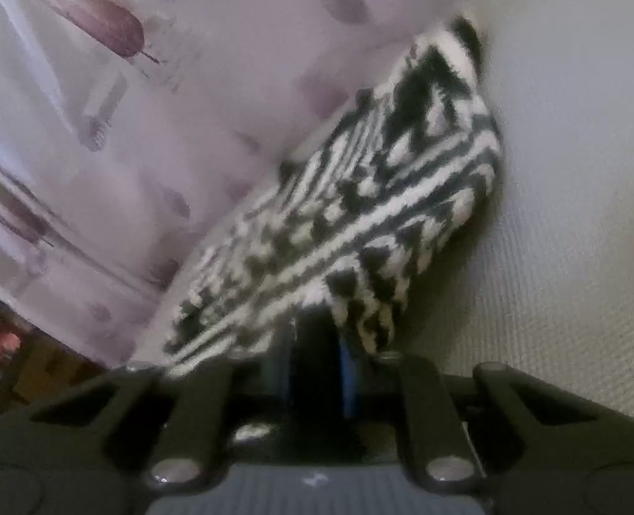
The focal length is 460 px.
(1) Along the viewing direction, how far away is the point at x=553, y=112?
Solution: Roughly 0.223m.
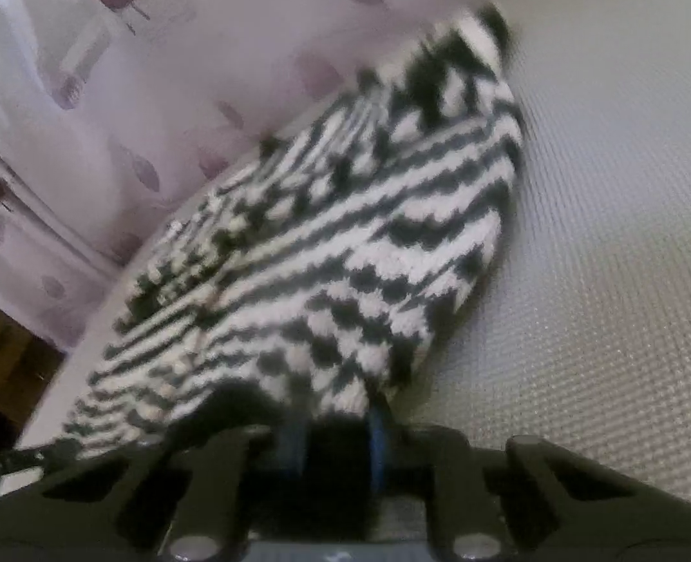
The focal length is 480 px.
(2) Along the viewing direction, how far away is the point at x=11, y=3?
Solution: Roughly 0.563m.
